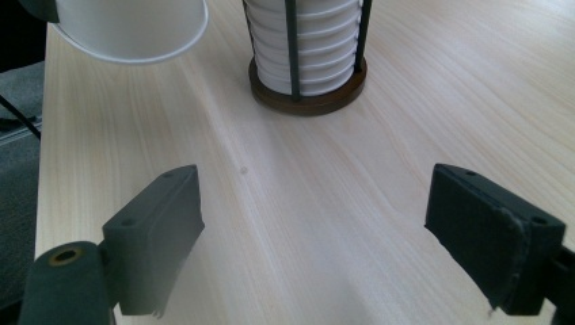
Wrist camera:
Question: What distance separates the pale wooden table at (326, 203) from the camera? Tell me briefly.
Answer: From the lens, the pale wooden table at (326, 203) is about 204 mm away.

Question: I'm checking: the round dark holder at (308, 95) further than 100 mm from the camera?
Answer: yes

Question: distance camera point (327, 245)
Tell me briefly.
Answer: Along the camera's viewing axis, point (327, 245) is 187 mm out.

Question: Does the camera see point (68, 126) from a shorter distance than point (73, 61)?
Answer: yes

